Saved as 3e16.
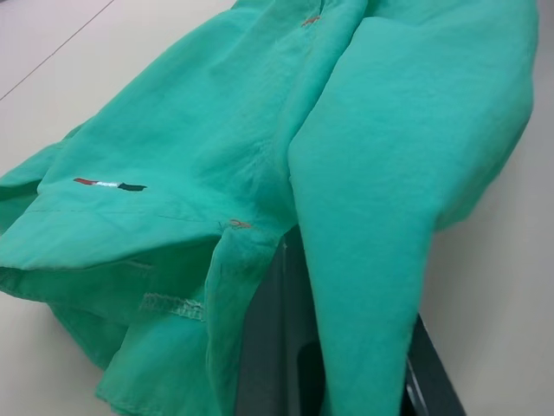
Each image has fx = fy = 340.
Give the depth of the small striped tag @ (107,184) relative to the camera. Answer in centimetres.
Roughly 12.8 centimeters.
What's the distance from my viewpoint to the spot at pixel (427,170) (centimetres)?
Roughly 6.1 centimeters.
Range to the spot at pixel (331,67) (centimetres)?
Roughly 10.3 centimeters.
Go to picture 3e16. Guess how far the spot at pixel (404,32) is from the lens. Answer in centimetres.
Roughly 8.7 centimeters.
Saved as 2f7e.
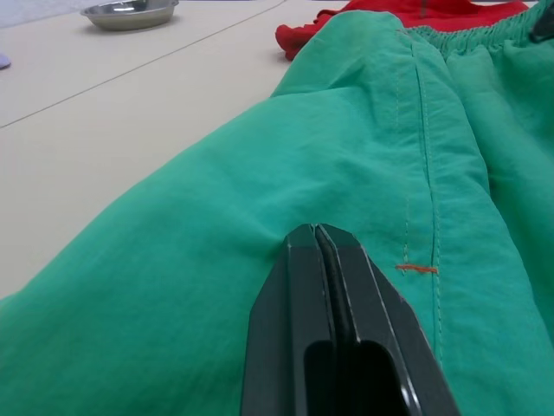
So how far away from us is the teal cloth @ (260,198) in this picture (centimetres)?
Roughly 10.4 centimeters.
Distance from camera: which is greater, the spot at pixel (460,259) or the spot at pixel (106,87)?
The spot at pixel (106,87).
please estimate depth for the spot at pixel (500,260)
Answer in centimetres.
Roughly 9.6 centimeters.
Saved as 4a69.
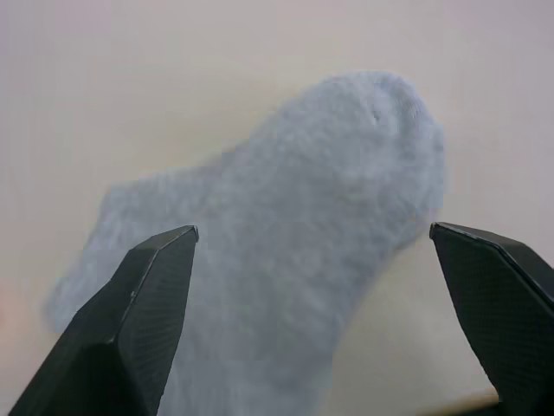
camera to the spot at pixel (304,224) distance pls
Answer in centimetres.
Roughly 13.4 centimeters.
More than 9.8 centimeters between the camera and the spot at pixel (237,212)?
Yep.
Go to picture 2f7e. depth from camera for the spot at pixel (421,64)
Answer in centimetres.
Roughly 16.7 centimeters.
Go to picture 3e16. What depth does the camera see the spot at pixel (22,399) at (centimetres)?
Roughly 13.8 centimeters.
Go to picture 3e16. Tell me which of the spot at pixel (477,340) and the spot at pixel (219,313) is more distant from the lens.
The spot at pixel (477,340).
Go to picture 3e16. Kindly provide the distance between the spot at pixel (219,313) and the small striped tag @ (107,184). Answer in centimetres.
Roughly 7.9 centimeters.
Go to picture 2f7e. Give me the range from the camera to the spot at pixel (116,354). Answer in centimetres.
Roughly 7.0 centimeters.
